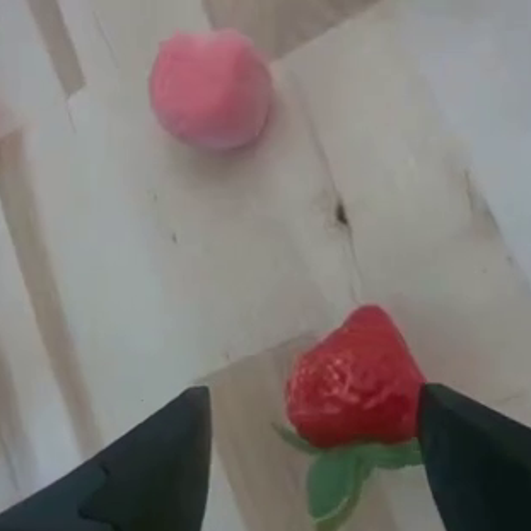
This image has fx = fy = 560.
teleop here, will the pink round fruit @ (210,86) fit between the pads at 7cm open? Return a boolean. true
